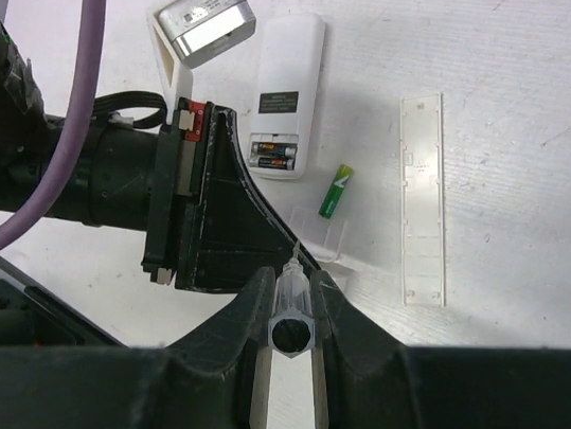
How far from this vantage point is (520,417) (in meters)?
0.030

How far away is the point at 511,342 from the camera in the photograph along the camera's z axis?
0.841 feet

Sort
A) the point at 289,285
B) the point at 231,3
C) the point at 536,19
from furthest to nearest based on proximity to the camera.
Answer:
the point at 536,19 > the point at 231,3 > the point at 289,285

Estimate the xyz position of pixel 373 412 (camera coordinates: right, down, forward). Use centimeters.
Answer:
(1.0, 2.2, 4.6)

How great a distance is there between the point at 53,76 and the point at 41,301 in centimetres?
28.4

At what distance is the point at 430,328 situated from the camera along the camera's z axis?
283 mm

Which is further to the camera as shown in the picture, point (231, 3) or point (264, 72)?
point (264, 72)

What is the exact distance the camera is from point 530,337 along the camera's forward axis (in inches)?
9.88

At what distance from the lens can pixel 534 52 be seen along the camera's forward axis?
0.857 ft

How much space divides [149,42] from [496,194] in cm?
37.8

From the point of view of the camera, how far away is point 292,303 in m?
0.111

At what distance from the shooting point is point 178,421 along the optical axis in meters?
0.040

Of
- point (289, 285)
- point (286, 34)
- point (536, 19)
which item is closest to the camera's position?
point (289, 285)

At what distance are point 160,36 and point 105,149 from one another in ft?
0.208

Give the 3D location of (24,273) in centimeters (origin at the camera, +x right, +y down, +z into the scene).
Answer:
(-34.4, 7.9, 55.5)

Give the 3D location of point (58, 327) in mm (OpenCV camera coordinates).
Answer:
(-266, 133, 491)

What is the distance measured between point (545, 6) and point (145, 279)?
40.6cm

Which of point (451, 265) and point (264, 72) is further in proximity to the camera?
point (264, 72)

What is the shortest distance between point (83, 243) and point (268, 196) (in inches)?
10.33

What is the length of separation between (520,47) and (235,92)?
9.12 inches

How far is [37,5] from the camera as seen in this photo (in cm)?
57.2

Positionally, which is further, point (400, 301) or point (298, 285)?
point (400, 301)

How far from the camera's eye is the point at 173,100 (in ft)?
0.671
